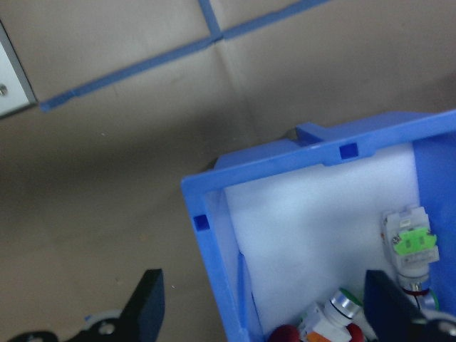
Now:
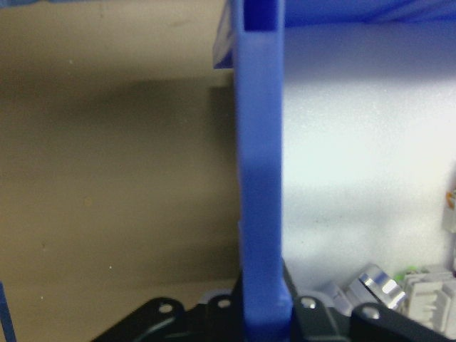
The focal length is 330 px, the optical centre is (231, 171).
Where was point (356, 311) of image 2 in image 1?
on the gripper
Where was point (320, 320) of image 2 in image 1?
on the gripper
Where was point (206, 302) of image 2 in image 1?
on the gripper
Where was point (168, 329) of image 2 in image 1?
on the gripper
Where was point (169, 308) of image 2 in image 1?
on the gripper
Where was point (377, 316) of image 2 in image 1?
on the gripper
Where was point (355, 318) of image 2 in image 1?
on the gripper
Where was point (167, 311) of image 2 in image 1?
on the gripper
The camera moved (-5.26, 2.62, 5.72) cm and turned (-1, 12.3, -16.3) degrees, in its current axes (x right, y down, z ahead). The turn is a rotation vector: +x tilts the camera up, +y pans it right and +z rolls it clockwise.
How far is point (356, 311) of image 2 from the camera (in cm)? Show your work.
Same point in image 1: it moves with the camera, so can't triangulate
Estimated depth: about 10.4 cm
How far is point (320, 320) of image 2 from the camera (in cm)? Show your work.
Same point in image 1: it moves with the camera, so can't triangulate
Estimated depth: about 10.2 cm
